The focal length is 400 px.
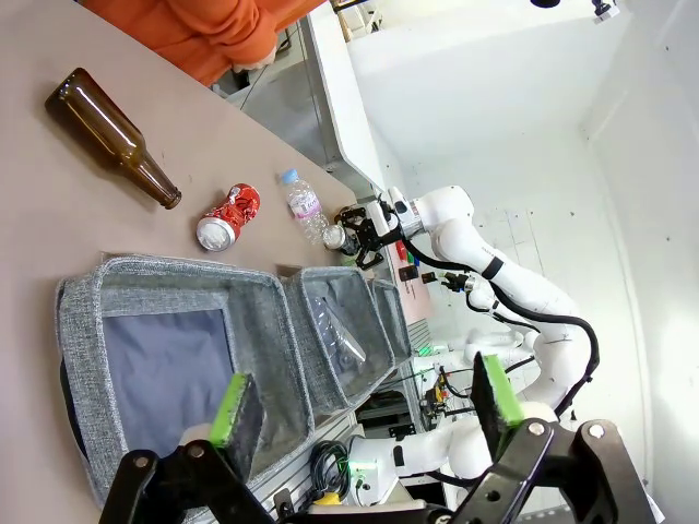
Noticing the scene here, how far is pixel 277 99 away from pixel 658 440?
4.21 metres

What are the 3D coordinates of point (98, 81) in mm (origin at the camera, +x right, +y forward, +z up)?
(-292, 360, 217)

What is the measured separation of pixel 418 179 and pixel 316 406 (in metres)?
3.27

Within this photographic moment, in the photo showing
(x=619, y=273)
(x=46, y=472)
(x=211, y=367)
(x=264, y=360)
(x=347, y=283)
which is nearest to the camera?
(x=46, y=472)

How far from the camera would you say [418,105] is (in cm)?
239.8

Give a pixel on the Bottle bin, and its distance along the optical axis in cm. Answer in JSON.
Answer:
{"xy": [186, 274], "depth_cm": 37.4}

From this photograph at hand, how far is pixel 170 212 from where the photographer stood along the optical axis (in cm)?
45.5

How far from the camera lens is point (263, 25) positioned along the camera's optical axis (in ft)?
1.70

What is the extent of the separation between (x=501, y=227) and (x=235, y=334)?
3195 millimetres

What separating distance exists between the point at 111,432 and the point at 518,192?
351.8 cm

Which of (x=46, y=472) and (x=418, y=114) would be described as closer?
(x=46, y=472)

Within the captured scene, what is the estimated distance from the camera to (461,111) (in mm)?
2546

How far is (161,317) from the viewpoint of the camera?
0.40m

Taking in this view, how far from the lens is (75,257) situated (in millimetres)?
308

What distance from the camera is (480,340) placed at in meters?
2.93

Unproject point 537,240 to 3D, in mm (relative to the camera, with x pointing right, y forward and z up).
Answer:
(1634, 3178, 235)

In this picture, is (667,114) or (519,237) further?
(519,237)

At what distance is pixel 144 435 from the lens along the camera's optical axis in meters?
0.32
